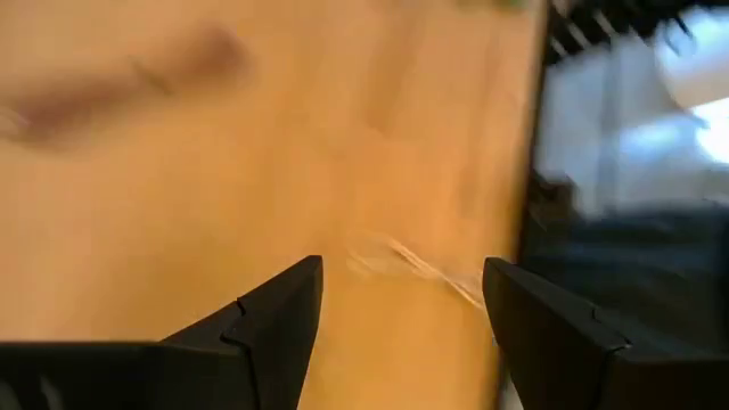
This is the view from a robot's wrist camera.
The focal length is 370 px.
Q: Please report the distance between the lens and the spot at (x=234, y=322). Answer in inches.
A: Approx. 2.6 inches
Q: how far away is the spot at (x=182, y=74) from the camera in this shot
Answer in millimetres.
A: Approx. 274 millimetres
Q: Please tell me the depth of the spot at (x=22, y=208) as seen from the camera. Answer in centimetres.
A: Approx. 21.9 centimetres
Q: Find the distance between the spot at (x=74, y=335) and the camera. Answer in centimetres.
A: Approx. 22.3 centimetres
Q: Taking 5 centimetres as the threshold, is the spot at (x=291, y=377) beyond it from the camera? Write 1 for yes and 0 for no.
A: 1
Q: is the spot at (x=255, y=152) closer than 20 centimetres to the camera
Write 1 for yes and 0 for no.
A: 0
